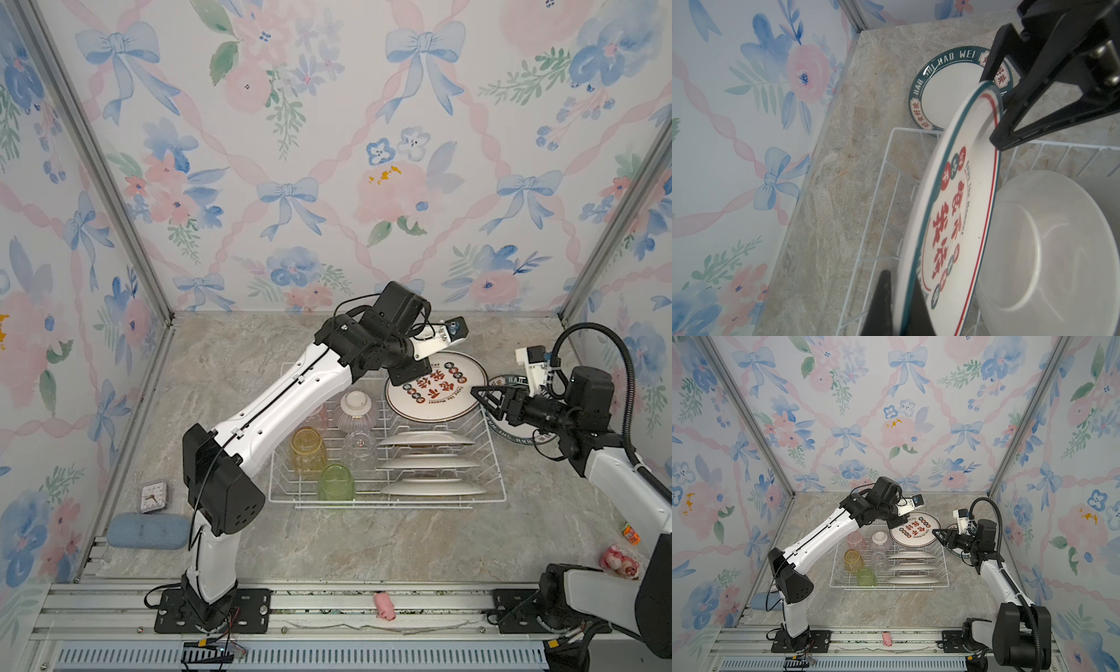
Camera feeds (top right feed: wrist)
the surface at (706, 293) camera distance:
36.6 centimeters
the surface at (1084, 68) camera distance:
11.5 centimeters
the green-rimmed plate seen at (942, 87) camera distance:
42.4 centimeters
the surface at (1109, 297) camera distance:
13.9 centimeters
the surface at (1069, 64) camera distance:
11.0 centimeters
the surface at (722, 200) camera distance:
37.1 centimeters
